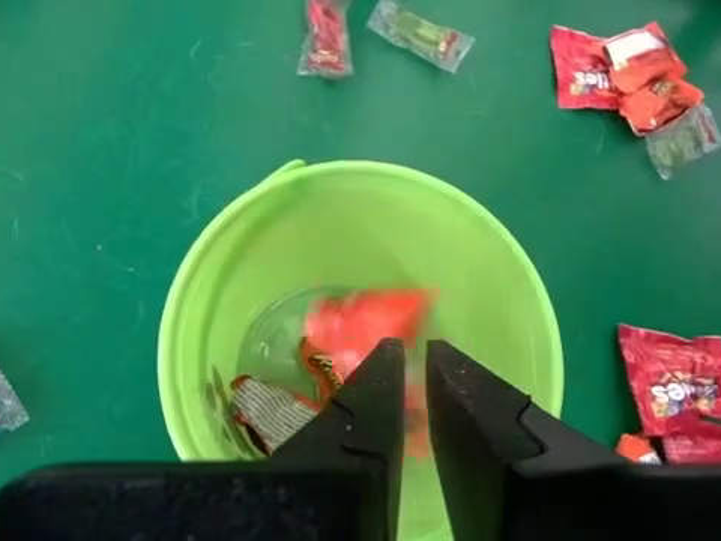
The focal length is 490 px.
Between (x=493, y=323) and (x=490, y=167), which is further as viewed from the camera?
(x=490, y=167)

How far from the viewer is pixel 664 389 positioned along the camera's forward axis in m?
0.301

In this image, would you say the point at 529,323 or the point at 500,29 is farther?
the point at 500,29

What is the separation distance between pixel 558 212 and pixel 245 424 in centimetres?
25.3

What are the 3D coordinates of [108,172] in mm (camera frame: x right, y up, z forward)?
(-148, 58, 288)

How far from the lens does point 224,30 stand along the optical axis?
33.2 centimetres

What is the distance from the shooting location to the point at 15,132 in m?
0.284

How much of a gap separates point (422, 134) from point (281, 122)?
0.097 meters

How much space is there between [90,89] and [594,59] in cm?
37.1

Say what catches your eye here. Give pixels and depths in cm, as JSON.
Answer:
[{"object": "blurred orange-red wrapper", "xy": [367, 319], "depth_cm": 24.9}]

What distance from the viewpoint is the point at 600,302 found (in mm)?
330

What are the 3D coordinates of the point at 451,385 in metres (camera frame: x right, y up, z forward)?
(0.015, -0.019, 0.081)

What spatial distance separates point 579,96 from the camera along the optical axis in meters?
0.377

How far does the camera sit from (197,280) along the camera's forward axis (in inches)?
6.93

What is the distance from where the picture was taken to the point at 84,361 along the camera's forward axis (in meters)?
0.257

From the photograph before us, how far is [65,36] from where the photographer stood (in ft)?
1.011

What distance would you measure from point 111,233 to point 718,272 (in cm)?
42.0

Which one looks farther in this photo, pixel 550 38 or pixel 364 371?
pixel 550 38
